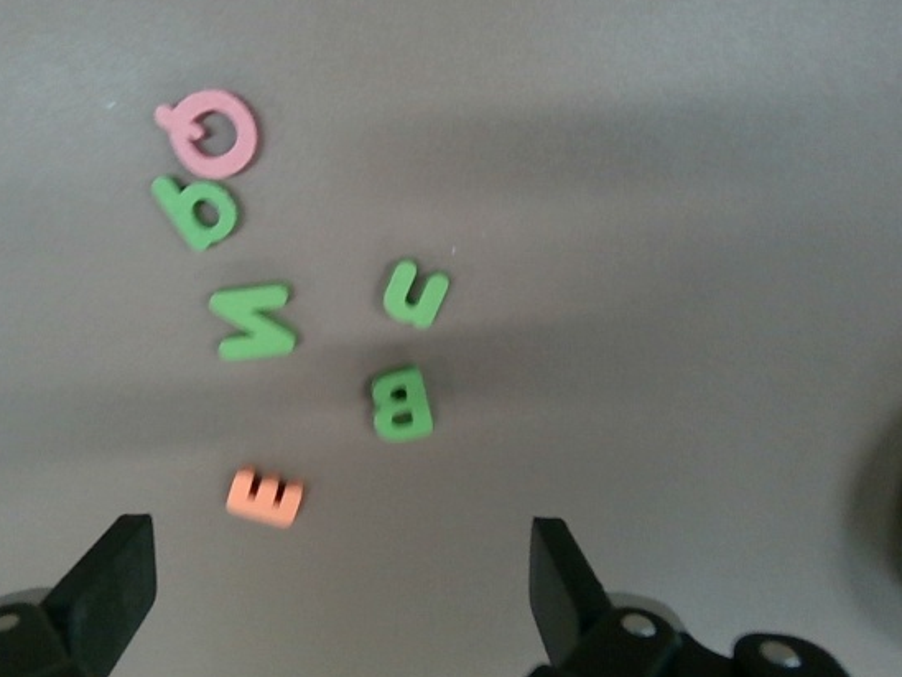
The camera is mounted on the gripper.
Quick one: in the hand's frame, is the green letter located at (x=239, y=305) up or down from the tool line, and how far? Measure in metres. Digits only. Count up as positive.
+0.056
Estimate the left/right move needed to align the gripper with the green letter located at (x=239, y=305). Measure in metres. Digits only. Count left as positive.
+0.049
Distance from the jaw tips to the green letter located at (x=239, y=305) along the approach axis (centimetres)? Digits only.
10.6
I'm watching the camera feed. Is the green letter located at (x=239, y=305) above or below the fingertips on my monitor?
above
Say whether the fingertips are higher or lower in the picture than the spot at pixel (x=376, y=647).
higher
